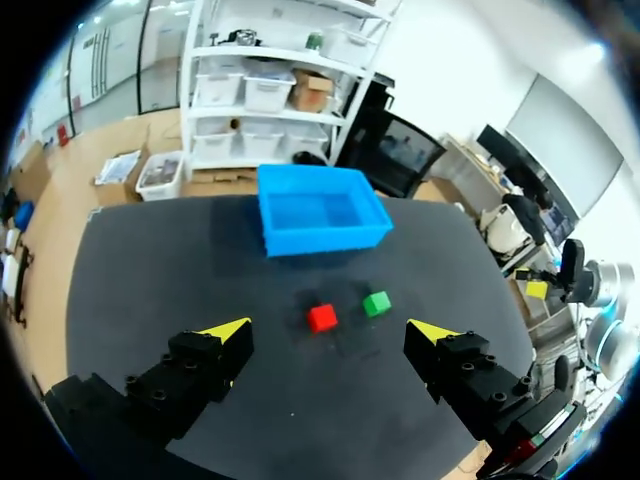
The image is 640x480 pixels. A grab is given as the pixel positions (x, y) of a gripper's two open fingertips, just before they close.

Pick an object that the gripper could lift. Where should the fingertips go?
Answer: [[303, 332], [334, 307]]

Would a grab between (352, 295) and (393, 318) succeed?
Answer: Yes

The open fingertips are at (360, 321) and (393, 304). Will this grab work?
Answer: Yes

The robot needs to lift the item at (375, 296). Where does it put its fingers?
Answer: [[367, 322], [380, 290]]

